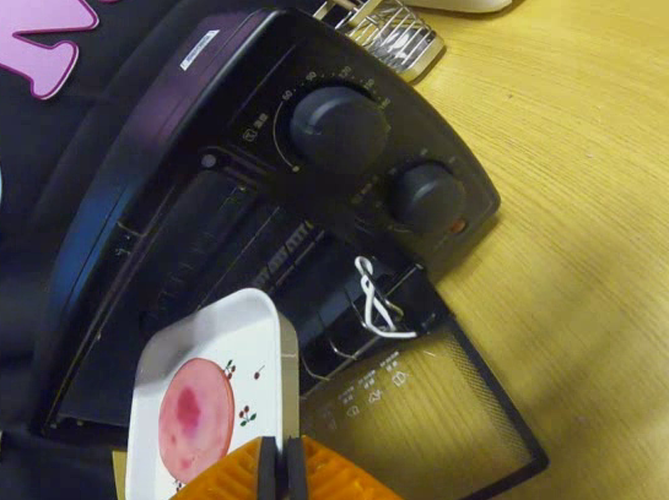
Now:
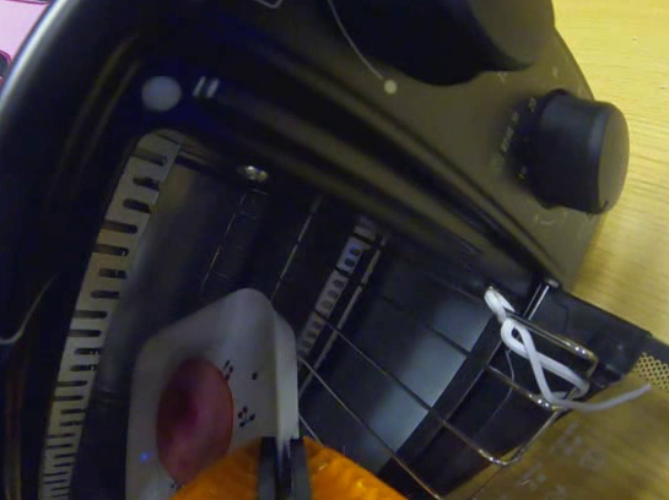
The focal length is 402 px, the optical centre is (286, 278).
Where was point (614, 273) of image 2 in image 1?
[477, 278]
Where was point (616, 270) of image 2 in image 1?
[480, 276]
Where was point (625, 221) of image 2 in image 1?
[503, 246]
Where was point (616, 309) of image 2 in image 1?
[468, 301]
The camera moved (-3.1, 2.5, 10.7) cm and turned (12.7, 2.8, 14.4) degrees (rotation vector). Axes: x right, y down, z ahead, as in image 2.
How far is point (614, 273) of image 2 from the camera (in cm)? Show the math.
Same point in image 1: (477, 278)
Lens distortion: too large to triangulate
Depth ≈ 13.3 cm
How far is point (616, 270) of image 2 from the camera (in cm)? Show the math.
Same point in image 1: (480, 276)
Lens distortion: too large to triangulate
Depth ≈ 13.3 cm
